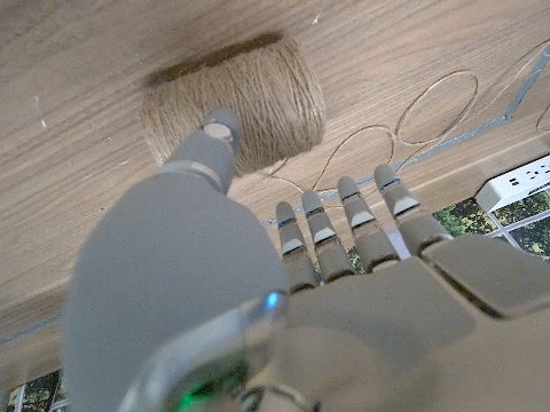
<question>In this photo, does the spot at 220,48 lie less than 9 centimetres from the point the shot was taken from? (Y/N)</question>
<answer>N</answer>
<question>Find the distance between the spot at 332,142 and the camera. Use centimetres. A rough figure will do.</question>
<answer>Close to 28 centimetres.</answer>
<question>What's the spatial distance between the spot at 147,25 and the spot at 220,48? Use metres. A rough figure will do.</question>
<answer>Looks like 0.04 metres.</answer>
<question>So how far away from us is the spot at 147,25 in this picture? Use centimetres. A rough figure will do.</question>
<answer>About 16 centimetres from the camera.</answer>
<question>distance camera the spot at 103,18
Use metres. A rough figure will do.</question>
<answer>0.15 metres or so.</answer>
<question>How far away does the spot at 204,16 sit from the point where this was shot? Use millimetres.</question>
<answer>161 millimetres, roughly.</answer>
